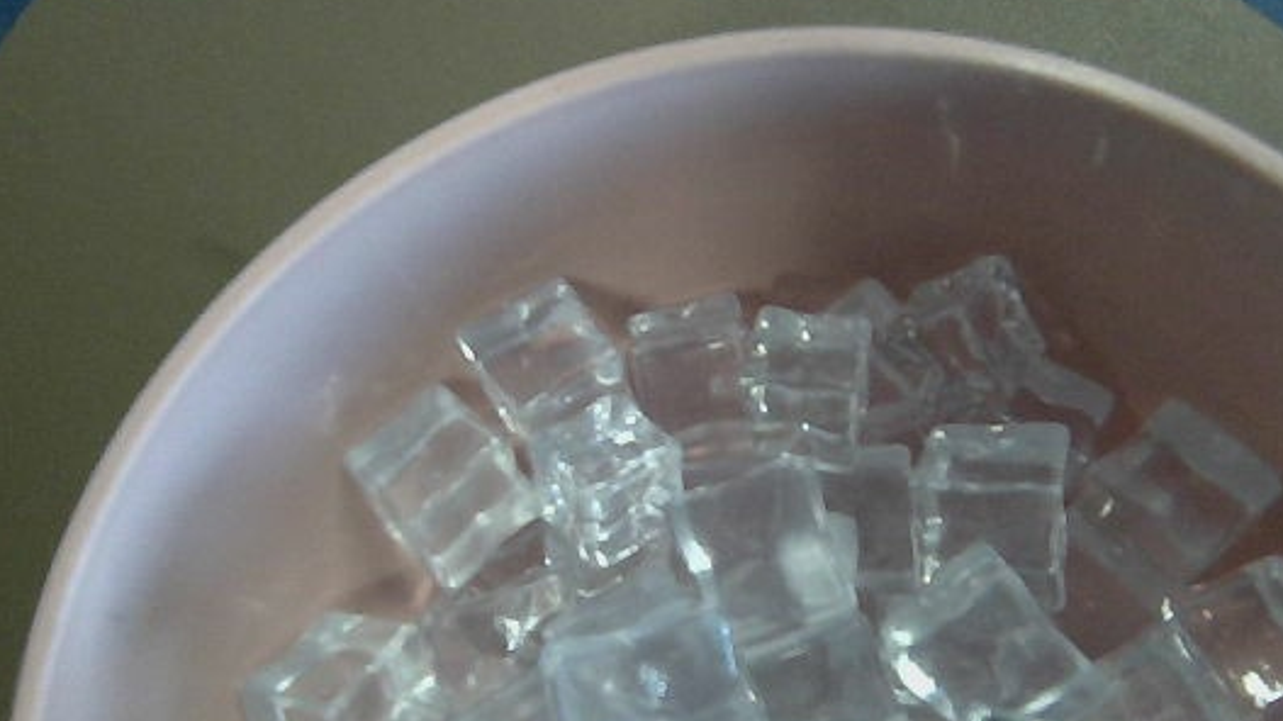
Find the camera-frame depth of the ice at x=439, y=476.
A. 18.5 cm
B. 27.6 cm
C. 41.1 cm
A
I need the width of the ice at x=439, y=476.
2.4 cm.
